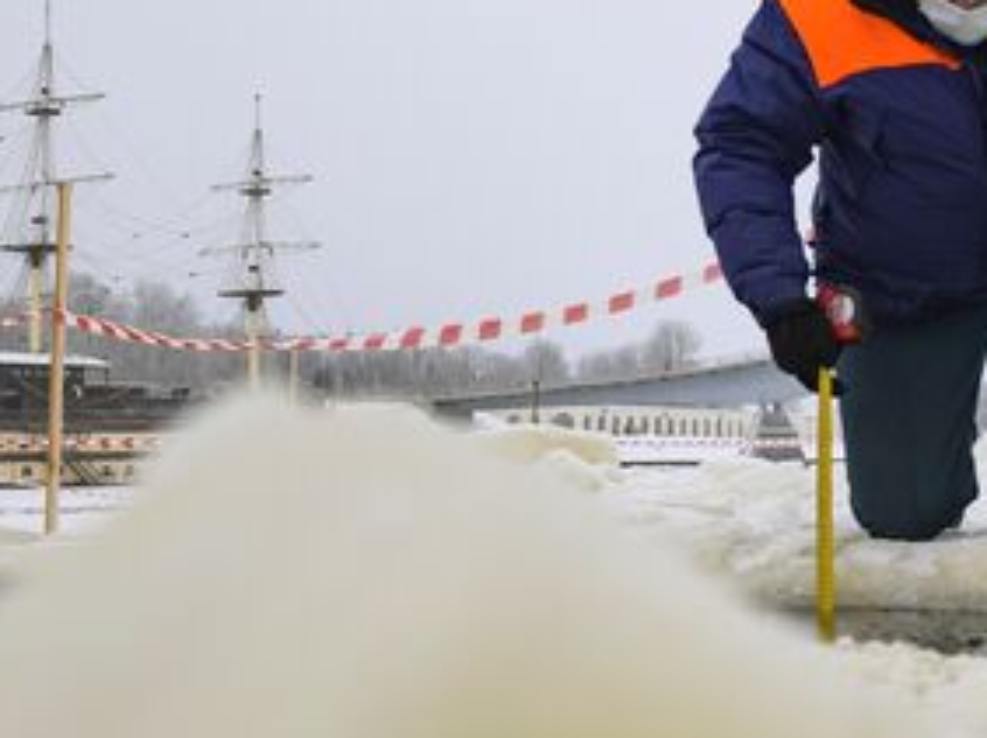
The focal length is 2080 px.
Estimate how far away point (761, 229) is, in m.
3.693
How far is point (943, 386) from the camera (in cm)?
390.8
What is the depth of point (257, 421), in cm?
182.1
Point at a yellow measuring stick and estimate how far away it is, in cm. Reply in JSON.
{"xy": [824, 505], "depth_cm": 346.6}
